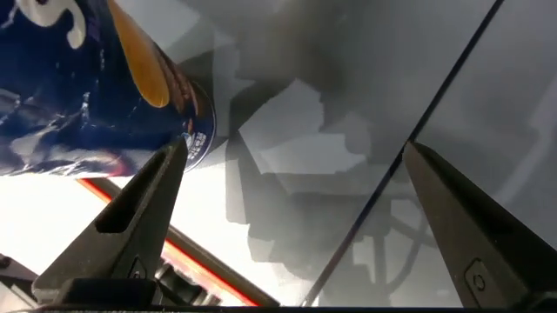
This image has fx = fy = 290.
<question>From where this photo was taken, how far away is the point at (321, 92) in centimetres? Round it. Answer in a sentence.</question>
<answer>The depth is 18cm.</answer>
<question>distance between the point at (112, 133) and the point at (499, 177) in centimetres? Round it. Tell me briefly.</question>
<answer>Around 21cm.</answer>
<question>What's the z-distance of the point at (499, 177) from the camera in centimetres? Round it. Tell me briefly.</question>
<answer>About 17cm from the camera.</answer>
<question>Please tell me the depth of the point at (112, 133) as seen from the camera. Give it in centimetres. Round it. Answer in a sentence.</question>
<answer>I'd say 9cm.</answer>
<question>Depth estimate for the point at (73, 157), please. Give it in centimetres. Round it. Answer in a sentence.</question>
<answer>The depth is 8cm.</answer>
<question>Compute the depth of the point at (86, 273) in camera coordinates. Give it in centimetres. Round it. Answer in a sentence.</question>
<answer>It's 6cm away.</answer>
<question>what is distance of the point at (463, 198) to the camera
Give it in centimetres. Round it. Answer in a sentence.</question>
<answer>It's about 9cm away.</answer>
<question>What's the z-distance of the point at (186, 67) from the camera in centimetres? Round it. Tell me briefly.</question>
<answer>Roughly 19cm.</answer>
